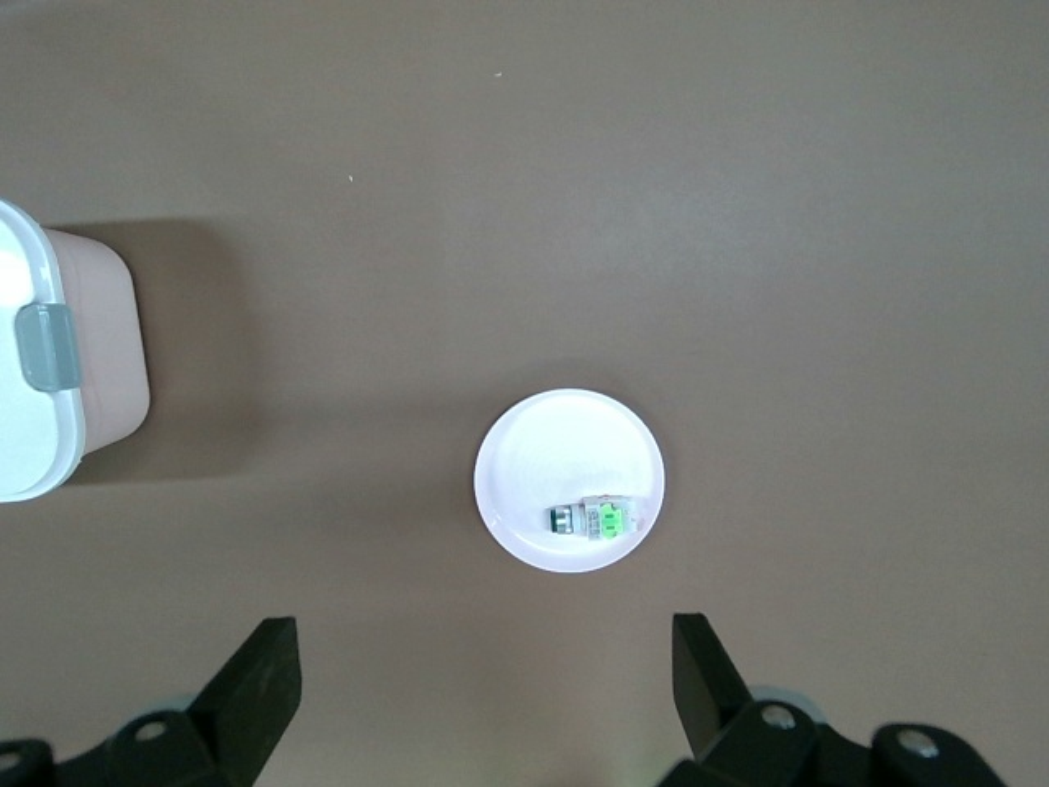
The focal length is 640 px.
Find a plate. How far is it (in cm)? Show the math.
Location: (566, 446)
Edges: (474, 480), (664, 480)
Size in pixels = 664 - 474 = 190 px
Actual size: about 18.5 cm
Distance = focal length * actual size / size in pixels = 640 * 18.5 / 190 = 62.3 cm
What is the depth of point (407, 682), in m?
0.672
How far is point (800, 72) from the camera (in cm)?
56.9
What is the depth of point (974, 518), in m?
0.625
